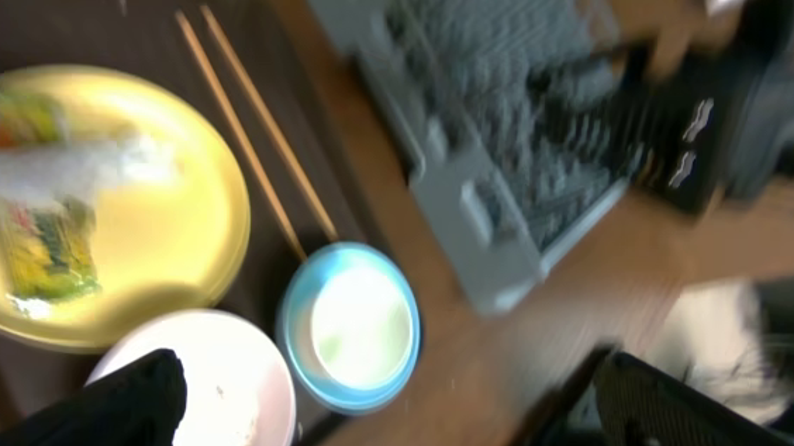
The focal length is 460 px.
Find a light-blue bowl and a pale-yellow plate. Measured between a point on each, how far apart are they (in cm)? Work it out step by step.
Light-blue bowl: at (341, 256), depth ≈ 35.9 cm
Pale-yellow plate: at (169, 239), depth ≈ 32.5 cm
Difference across the image ≈ 12.0 cm
Depth difference = 35.9 - 32.5 = 3.4 cm
Total distance = sqrt(difference across the image^2 + depth difference^2) = sqrt(12.0^2 + 3.4^2) = 12.5 cm
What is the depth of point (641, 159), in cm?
20.2
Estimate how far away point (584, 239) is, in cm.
67.2
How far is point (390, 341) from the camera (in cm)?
36.2
